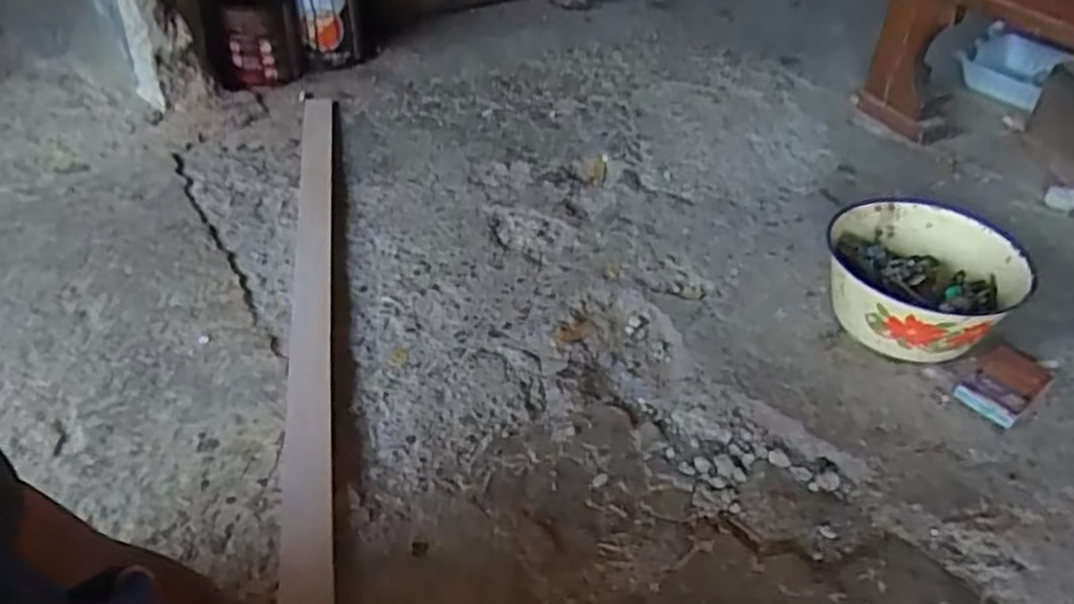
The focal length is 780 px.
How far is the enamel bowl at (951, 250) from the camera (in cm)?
76.8
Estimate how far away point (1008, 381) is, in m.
0.696
